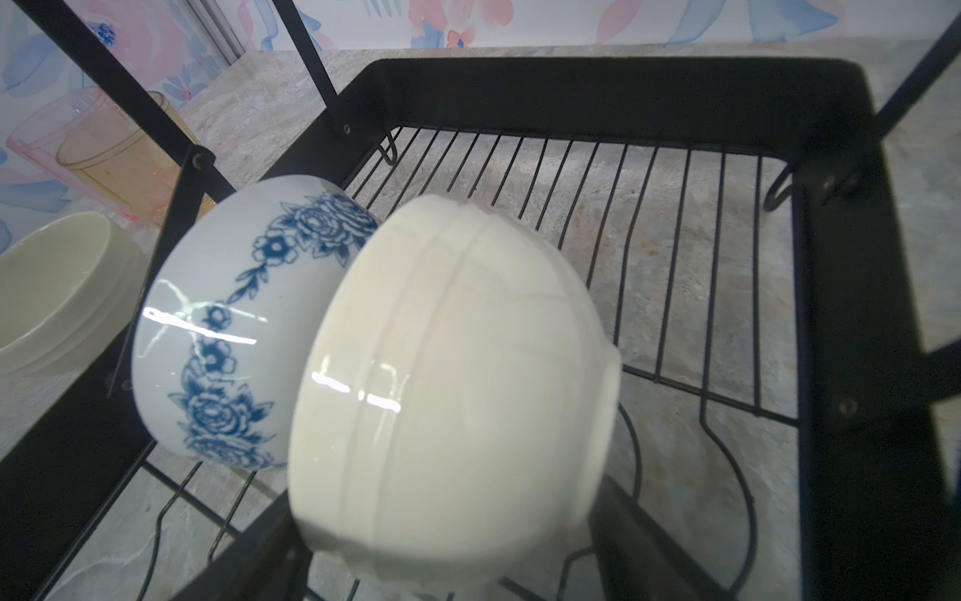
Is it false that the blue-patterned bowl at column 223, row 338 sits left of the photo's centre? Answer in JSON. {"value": "no"}
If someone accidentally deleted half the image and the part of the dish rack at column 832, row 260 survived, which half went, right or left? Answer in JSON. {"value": "left"}
